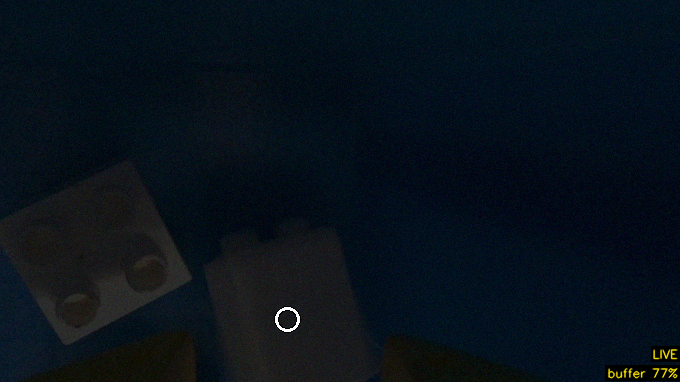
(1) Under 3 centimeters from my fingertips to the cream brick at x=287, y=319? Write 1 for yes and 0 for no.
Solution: 1
